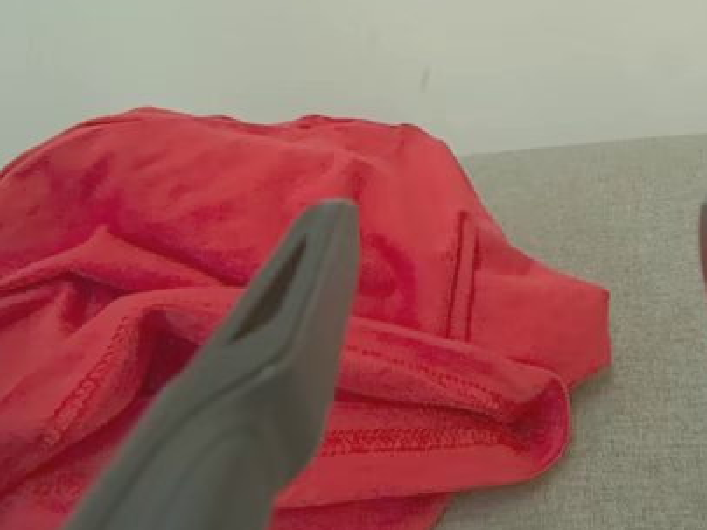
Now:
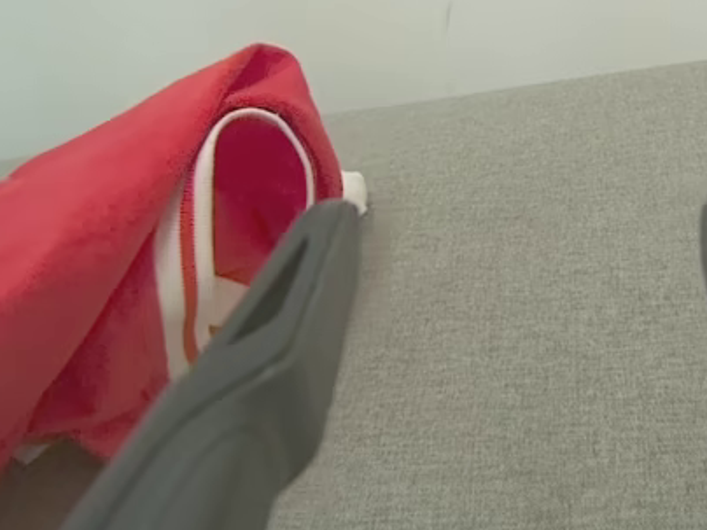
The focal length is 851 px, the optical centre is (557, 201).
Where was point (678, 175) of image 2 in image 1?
[633, 246]
